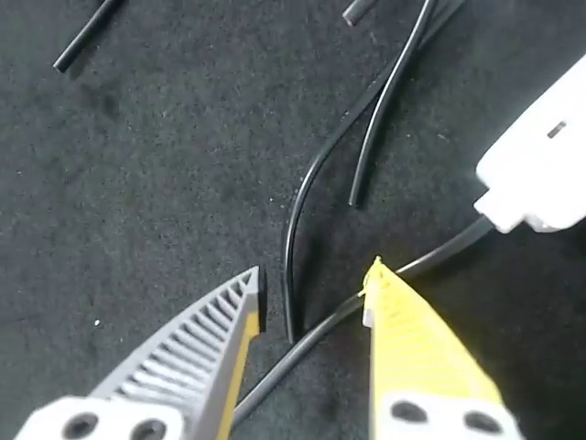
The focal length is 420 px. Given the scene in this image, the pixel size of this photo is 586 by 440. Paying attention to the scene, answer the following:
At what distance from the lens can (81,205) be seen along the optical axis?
0.184 metres

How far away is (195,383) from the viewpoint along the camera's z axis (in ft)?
0.275

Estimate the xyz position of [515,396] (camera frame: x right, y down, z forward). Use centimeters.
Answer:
(6.7, 5.3, 12.1)

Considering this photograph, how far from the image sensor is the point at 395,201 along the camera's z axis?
5.43 inches

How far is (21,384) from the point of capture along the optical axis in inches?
7.18

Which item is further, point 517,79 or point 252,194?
point 252,194

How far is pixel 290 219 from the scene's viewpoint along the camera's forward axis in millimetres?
148

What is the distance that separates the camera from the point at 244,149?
16.1 centimetres

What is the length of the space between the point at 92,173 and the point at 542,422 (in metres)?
0.187

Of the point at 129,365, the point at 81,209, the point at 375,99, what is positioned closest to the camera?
the point at 129,365

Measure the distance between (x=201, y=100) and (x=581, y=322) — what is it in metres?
0.150

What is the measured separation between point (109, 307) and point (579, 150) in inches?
6.65

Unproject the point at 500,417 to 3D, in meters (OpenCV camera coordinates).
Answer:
(0.038, 0.036, 0.074)

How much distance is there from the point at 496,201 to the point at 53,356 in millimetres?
181

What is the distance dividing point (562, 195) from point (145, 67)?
0.161 m

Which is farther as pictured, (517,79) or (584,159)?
(517,79)

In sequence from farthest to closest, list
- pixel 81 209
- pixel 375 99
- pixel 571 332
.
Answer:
1. pixel 81 209
2. pixel 375 99
3. pixel 571 332

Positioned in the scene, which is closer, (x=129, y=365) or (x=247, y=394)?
(x=129, y=365)

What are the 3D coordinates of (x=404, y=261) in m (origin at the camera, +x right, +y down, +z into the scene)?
(0.039, 0.015, 0.135)

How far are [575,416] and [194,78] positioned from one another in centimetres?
17.3

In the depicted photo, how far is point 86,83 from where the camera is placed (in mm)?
191

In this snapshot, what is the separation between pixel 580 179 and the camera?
0.099m

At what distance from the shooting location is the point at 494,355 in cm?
12.4
